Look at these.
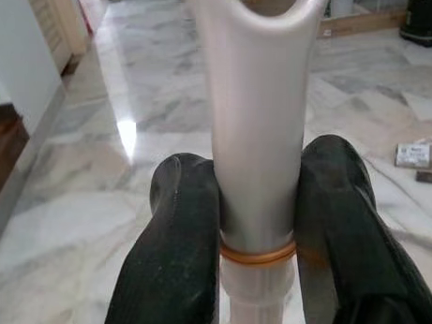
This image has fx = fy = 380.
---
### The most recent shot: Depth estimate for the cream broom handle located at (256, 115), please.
72mm

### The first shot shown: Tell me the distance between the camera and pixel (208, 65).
71mm

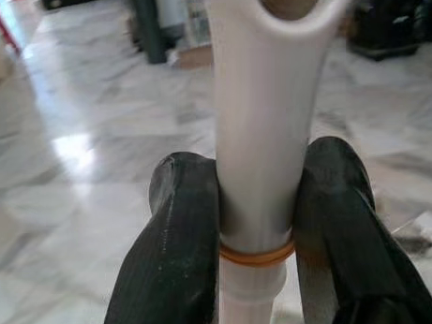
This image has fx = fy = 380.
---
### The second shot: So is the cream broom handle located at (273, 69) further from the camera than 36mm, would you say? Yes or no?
yes

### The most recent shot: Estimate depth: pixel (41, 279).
1048mm

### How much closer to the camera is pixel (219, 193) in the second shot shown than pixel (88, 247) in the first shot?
1055mm

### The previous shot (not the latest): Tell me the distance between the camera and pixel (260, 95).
69mm

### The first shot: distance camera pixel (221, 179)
86mm

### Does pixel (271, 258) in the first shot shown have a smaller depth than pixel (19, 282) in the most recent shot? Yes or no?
yes

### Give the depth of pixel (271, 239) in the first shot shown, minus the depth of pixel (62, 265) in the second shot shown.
-981mm

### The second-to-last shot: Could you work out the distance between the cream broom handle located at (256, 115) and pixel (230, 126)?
6mm

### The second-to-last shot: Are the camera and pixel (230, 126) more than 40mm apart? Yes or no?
yes

